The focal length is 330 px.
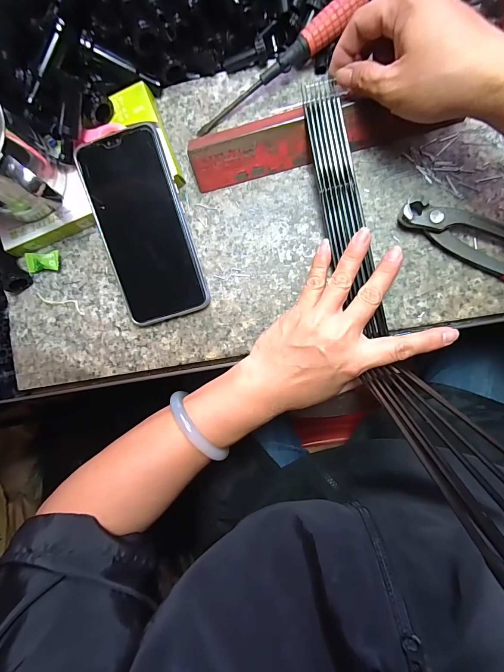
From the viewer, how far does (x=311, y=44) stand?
275 millimetres

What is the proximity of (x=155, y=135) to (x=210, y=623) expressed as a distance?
35.1 centimetres

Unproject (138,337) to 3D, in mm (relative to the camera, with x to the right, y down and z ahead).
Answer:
(-106, 2, 313)

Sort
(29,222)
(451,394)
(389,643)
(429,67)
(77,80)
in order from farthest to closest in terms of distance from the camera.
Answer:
1. (451,394)
2. (29,222)
3. (77,80)
4. (429,67)
5. (389,643)

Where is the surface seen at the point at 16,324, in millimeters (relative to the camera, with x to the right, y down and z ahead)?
(-231, -11, 328)

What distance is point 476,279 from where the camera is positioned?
279mm

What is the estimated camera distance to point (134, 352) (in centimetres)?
31.3

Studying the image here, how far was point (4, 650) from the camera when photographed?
0.655 ft

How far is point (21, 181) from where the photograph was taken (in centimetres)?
23.9

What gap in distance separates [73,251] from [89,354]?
0.329 feet

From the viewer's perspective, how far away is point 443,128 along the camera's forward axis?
0.28 meters

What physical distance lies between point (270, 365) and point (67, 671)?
215 millimetres

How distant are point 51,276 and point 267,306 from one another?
212 millimetres

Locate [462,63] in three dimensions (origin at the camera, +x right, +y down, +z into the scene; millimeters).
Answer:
(124, -160, 197)

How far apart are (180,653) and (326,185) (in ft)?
1.07

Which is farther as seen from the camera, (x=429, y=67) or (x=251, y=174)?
(x=251, y=174)

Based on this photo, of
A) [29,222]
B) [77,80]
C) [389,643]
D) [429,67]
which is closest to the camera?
[389,643]

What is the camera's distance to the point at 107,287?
12.49 inches

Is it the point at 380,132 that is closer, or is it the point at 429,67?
the point at 429,67

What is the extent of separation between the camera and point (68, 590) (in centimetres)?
21.9

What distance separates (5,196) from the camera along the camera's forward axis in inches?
11.03

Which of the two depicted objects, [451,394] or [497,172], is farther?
[451,394]

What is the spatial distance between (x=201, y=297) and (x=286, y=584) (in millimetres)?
221
